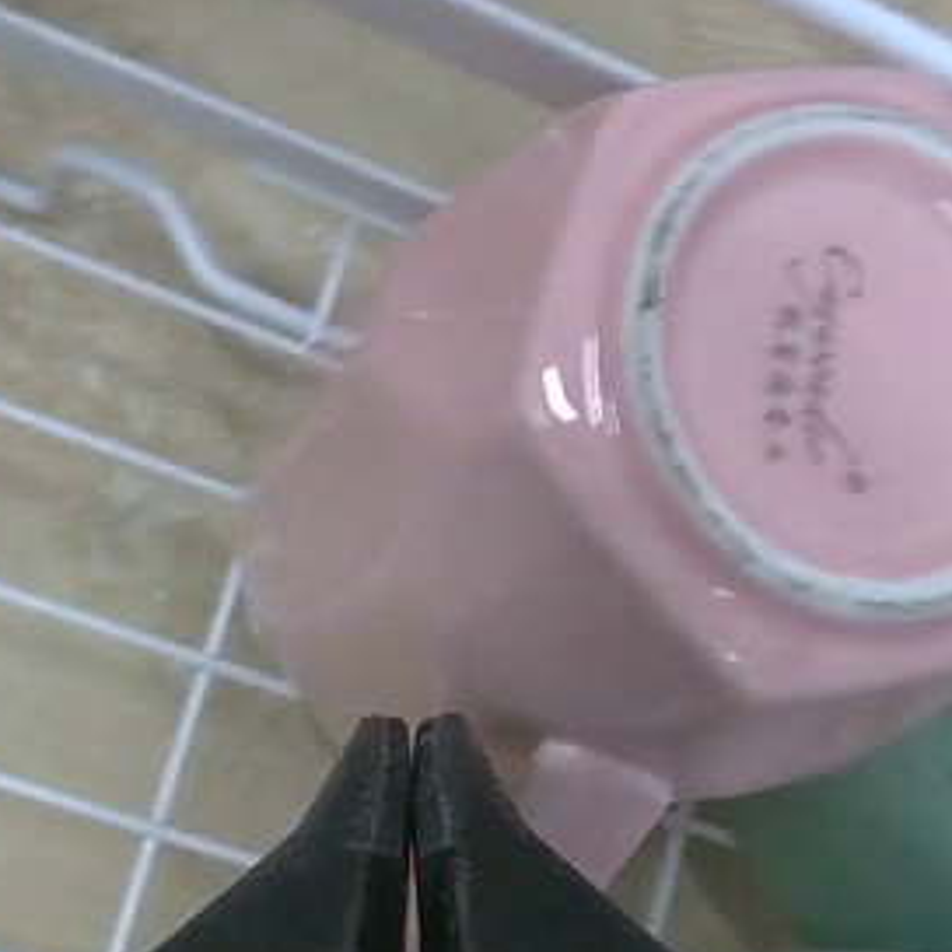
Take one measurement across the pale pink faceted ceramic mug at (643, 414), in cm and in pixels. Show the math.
Real size: about 6.9 cm
Endpoints: (483, 178), (871, 748)
Apparent size = sqrt((871 - 483)^2 + (748 - 178)^2) = 690 px
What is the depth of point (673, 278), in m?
0.12
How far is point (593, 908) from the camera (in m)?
0.09
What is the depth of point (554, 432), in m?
0.12
